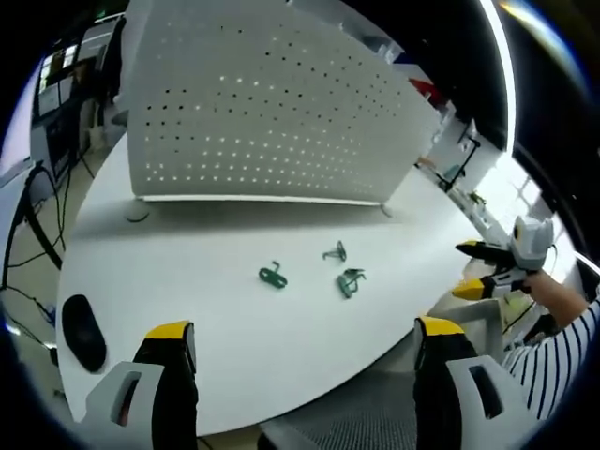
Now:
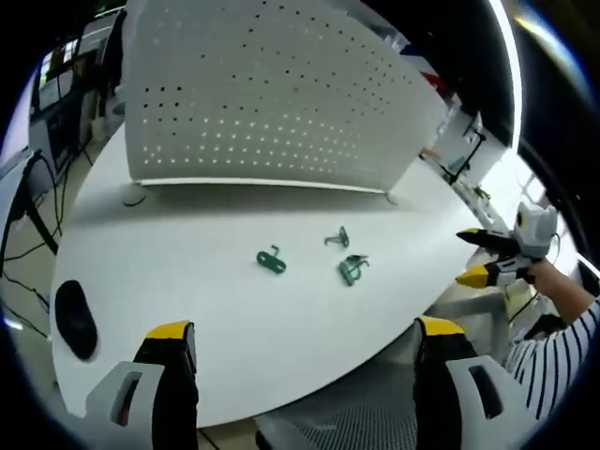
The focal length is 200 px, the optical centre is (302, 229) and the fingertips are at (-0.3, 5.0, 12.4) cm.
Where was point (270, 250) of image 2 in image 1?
[271, 266]
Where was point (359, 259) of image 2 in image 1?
[356, 272]
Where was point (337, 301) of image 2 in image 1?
[334, 314]
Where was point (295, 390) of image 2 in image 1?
[296, 398]
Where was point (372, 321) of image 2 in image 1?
[369, 331]
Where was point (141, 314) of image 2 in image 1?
[144, 324]
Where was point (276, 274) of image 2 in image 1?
[277, 289]
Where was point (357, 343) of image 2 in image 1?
[355, 353]
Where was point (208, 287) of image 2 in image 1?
[212, 301]
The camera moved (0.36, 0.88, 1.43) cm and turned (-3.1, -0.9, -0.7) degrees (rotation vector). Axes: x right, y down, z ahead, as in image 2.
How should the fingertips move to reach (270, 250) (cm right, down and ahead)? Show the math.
Match in image 1: (271, 266)
Lens distortion: small
Without the rotation = (271, 266) rotated by (3.1, 0.9, 0.7) degrees = (274, 254)
Shift in x = 274 − 270 = 4 px, too small to triangulate
Depth by eye ≈ 30.6 cm
Right of the camera = (x − centre x) × depth / focal length = (270 − 302) × 30.6 / 200 = -4.9 cm
Down from the camera = (y − centre y) × depth / focal length = (250 − 229) × 30.6 / 200 = 3.2 cm
From the fingertips = (right, down, depth) − fingertips = (-4.9, 3.2, 30.6) − (-0.3, 5.0, 12.4) = (-4.6, -1.8, 18.2) cm
Between the fingers? no
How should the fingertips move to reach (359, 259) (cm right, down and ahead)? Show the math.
Match in image 1: (356, 272)
Lens distortion: small
Without the rotation = (356, 272) rotated by (3.1, 0.9, 0.7) degrees = (358, 262)
Shift in y = 262 − 259 = 3 px, too small to triangulate
Depth by eye ≈ 35.8 cm
Right of the camera ≈ 10.6 cm
Down from the camera ≈ 5.5 cm
From the fingertips = (right, down, depth) − fingertips = (10.6, 5.5, 35.8) − (-0.3, 5.0, 12.4) = (10.9, 0.5, 23.4) cm
Between the fingers? no
